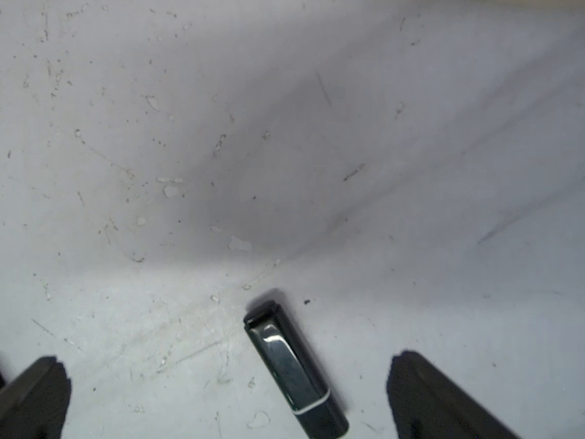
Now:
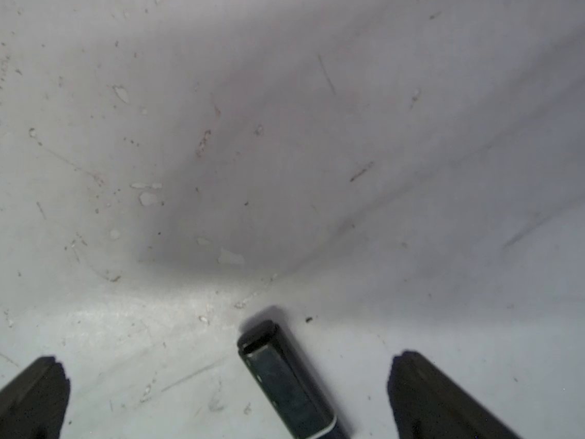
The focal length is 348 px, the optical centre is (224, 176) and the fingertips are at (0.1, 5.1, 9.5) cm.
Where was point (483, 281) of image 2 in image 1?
[462, 272]
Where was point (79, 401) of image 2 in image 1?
[103, 369]
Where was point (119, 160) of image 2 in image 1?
[148, 157]
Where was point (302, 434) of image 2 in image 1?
[299, 404]
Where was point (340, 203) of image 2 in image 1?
[334, 199]
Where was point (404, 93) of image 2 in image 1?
[389, 106]
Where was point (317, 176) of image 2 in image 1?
[315, 175]
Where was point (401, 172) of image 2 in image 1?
[388, 173]
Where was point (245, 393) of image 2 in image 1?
[249, 367]
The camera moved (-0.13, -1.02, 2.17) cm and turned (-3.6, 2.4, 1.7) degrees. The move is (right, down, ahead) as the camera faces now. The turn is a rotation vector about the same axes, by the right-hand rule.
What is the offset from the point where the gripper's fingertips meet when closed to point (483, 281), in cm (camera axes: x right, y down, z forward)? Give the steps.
Match in image 1: (462, 272)
Lens distortion: small
Corrected for the turn = (462, 272) rotated by (3.6, -2.4, -1.7) degrees = (440, 240)
Shift in x = 440 − 483 = -43 px
Pixels from centre = 440 − 224 = 216 px
Depth = (focal length × move right − pixels from centre × move ahead) ÷ shift = (348 × (-0.13) − 216 × 2.17) ÷ (-43) = (-45.24 − 468.72) ÷ (-43) = -513.96 ÷ (-43) = 12.0 cm
Right of the camera ≈ 9.0 cm
Down from the camera ≈ 3.4 cm
Offset = (right, down, depth) − fingertips = (9.0, 3.4, 12.0) − (0.1, 5.1, 9.5) = (8.9, -1.7, 2.5) cm
Between the fingers? no
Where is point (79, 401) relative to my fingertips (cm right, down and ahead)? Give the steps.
Match in image 1: (103, 369)
Lens distortion: small
Corrected for the turn = (103, 369) rotated by (3.6, -2.4, -1.7) degrees = (96, 348)
Shift in y = 348 − 401 = -53 px
Pixels from centre = 348 − 176 = 172 px
Depth = (focal length × move down − pixels from centre × move ahead) ÷ shift = (348 × (-1.02) − 172 × 2.17) ÷ (-53) = (-354.96 − 373.24) ÷ (-53) = -728.2 ÷ (-53) = 13.7 cm
Right of the camera ≈ -5.7 cm
Down from the camera ≈ 8.3 cm
Offset = (right, down, depth) − fingertips = (-5.7, 8.3, 13.7) − (0.1, 5.1, 9.5) = (-5.8, 3.2, 4.2) cm
Between the fingers? no
